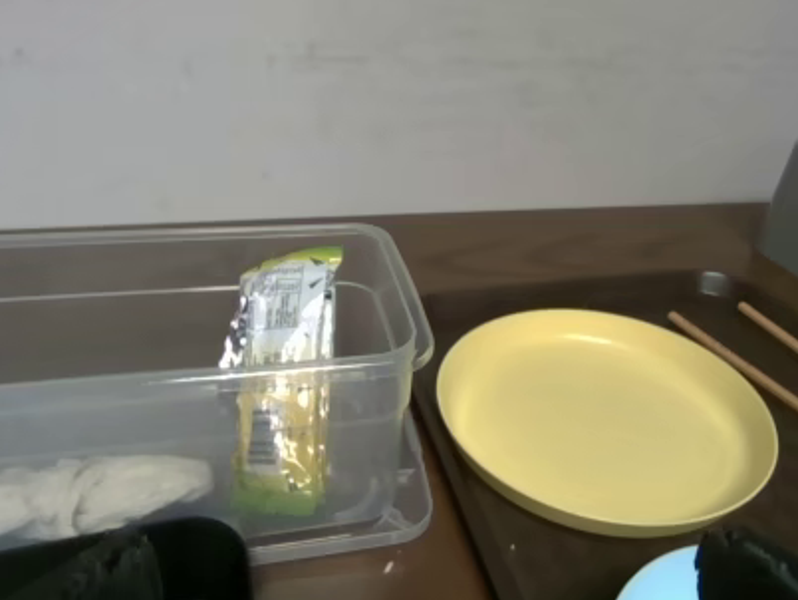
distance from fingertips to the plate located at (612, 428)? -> Approximately 29.0 cm.
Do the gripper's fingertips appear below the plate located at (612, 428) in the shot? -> Yes.
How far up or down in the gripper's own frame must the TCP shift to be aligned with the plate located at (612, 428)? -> Down: 13.6 cm.
